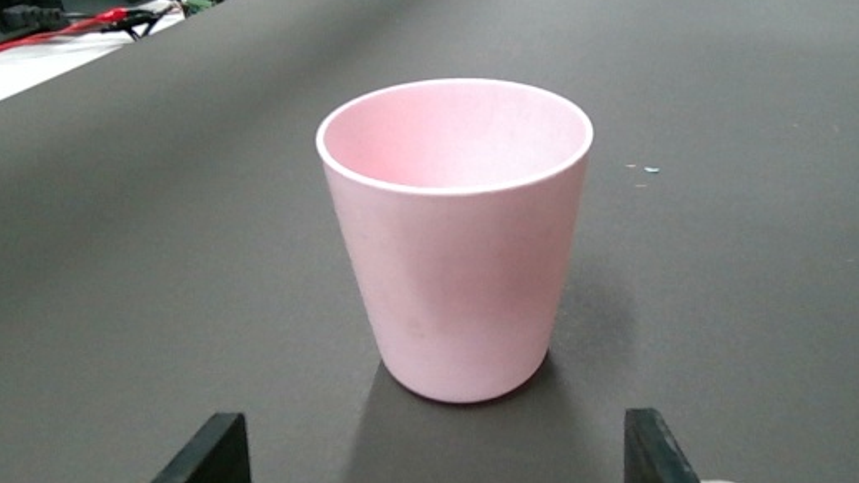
Vertical direction from the gripper's centerline to the pink cup at [455, 175] in wrist view - Up
the pink cup at [455, 175] z-depth - 22.5 cm
